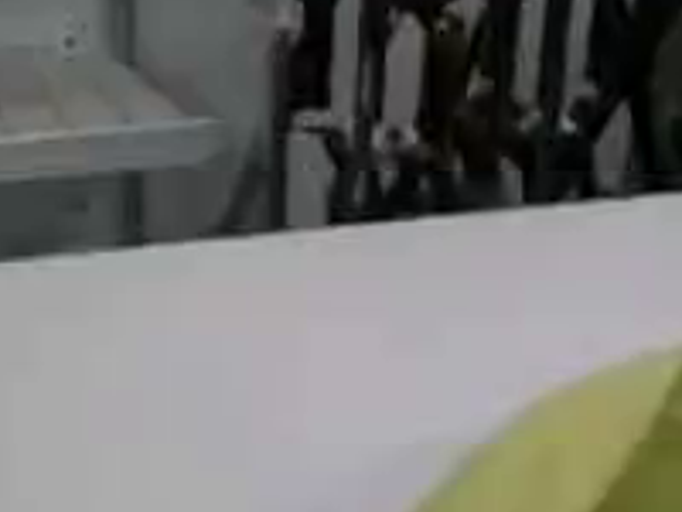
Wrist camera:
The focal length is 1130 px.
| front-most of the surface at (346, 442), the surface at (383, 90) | The surface at (346, 442). |
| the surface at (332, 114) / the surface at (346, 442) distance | 100 cm. |
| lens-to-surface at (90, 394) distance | 42 cm. |
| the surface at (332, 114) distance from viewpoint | 137 cm. |
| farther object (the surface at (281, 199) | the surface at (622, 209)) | The surface at (281, 199). |
